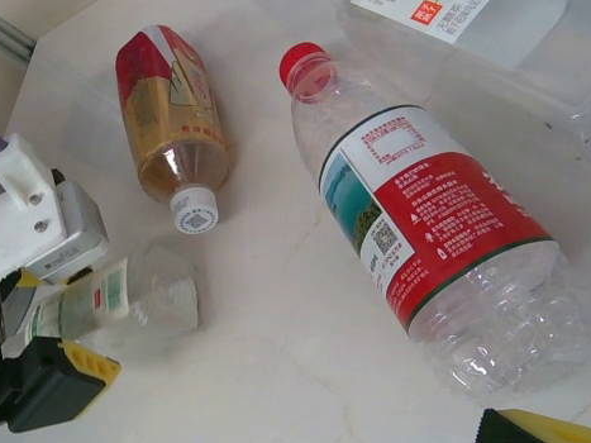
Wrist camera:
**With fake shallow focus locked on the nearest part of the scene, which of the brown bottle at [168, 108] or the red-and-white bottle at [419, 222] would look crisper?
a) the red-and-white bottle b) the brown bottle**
a

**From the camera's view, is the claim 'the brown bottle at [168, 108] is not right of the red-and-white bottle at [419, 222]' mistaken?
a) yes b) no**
b

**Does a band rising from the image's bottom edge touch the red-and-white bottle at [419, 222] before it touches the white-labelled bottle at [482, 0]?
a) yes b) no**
a

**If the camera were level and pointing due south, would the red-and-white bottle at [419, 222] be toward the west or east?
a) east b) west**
b

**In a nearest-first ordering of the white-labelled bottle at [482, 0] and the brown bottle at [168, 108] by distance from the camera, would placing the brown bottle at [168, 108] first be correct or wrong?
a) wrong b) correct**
a

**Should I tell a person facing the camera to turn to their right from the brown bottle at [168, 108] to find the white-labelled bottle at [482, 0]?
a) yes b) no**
b

